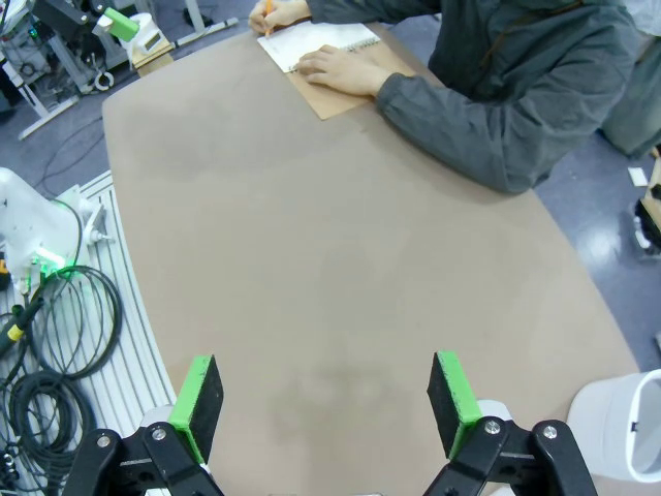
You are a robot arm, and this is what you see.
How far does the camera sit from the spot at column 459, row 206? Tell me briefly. 520 mm from the camera.
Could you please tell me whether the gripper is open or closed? The gripper is open.
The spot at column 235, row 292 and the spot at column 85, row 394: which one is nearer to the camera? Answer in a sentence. It's the spot at column 235, row 292.
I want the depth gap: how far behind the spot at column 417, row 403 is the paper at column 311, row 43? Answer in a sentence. It's 234 mm deeper.
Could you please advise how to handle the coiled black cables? Lift them gently, without tugging or kinking them.
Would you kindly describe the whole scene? A person in a dark grey-green jacket is sitting at a tan table with one hand resting on a spiral notebook and the other holding an orange writing tool. Coiled black cables and white equipment with a green glow sit on a ridged metal surface to the left. Black gripper jaws with green parts are visible at the bottom, and a white object is at the lower right.
